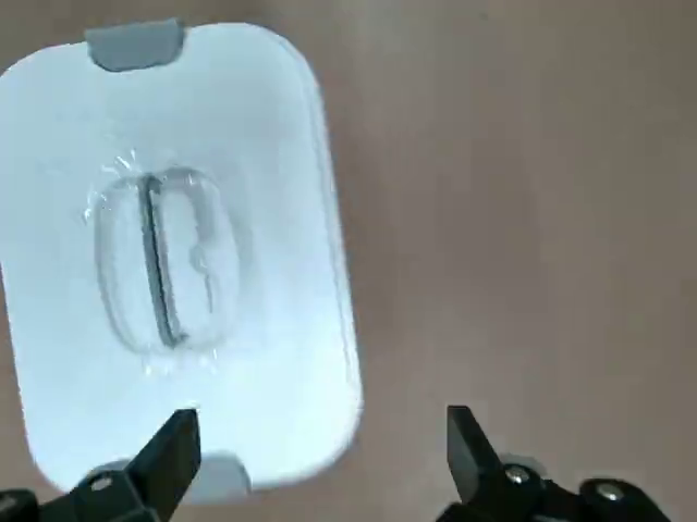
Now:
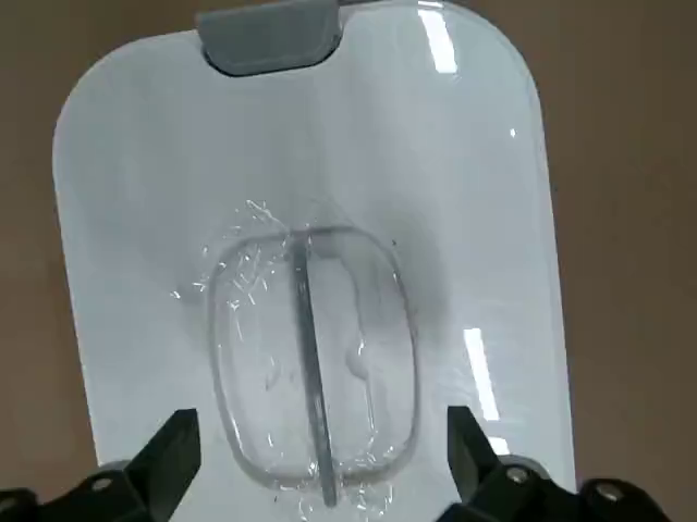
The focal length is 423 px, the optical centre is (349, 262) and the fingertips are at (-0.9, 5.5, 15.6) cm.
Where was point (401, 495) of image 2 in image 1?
[229, 357]
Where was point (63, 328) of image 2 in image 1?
out of view
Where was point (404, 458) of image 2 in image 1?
[233, 330]
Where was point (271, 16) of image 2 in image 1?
[140, 32]
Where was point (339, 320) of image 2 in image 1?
[184, 232]
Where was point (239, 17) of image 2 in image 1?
[118, 33]
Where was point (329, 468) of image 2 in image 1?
[180, 340]
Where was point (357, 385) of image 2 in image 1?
[199, 278]
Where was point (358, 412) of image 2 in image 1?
[200, 299]
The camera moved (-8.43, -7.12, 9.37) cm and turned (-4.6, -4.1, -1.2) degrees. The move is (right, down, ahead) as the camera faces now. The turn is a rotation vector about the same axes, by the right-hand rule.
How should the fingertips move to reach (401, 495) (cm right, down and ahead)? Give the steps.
In image 1: (229, 357)
Lens distortion: small
Without the rotation = (229, 357) rotated by (4.6, 4.1, 1.2) degrees = (261, 318)
Disparity in y = 318 − 495 = -177 px
Pixels from centre = 318 − 262 = 56 px
Depth = (focal length × move down − pixels from centre × move ahead) / disparity = (423 × (-7.12) − 56 × 9.37) / (-177) = (-3011.76 − 524.72) / (-177) = -3536.48 / (-177) = 20.0 cm
Right of the camera = (x − centre x) × depth / focal length = (401 − 349) × 20.0 / 423 = 2.5 cm
Down from the camera = (y − centre y) × depth / focal length = (495 − 262) × 20.0 / 423 = 11.0 cm
Offset = (right, down, depth) − fingertips = (2.5, 11.0, 20.0) − (-0.9, 5.5, 15.6) = (3.4, 5.5, 4.4) cm
Would closing now pinch that exact spot? no
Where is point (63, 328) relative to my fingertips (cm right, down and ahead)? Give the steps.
In image 1: out of view, so can't triangulate
Depth ≈ 20.1 cm
Right of the camera ≈ -13.8 cm
Down from the camera ≈ 3.2 cm
Offset = (right, down, depth) − fingertips = (-13.8, 3.2, 20.1) − (-0.9, 5.5, 15.6) = (-12.9, -2.3, 4.5) cm
Would closing now pinch that exact spot? no
